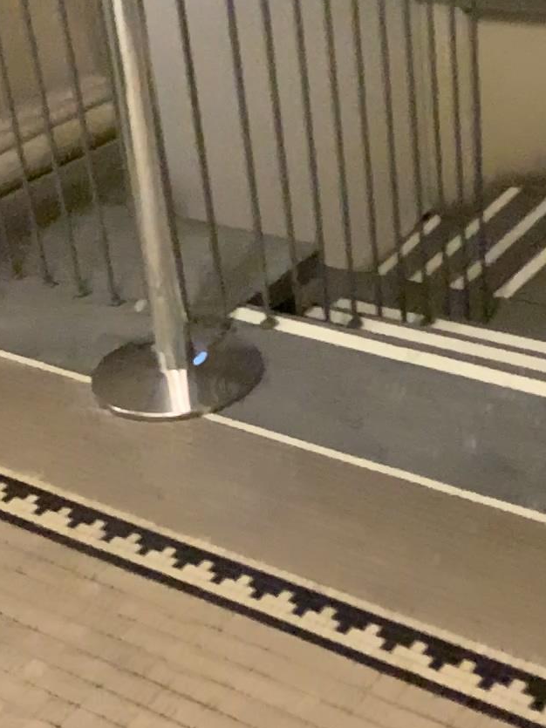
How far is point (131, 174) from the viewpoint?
2625 mm

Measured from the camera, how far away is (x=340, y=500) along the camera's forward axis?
2.38 m

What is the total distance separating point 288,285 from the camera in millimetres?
3237

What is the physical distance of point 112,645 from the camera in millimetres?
2117

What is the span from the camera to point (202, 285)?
3.15 m

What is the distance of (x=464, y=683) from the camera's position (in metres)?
1.96

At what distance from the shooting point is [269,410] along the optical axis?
265 centimetres
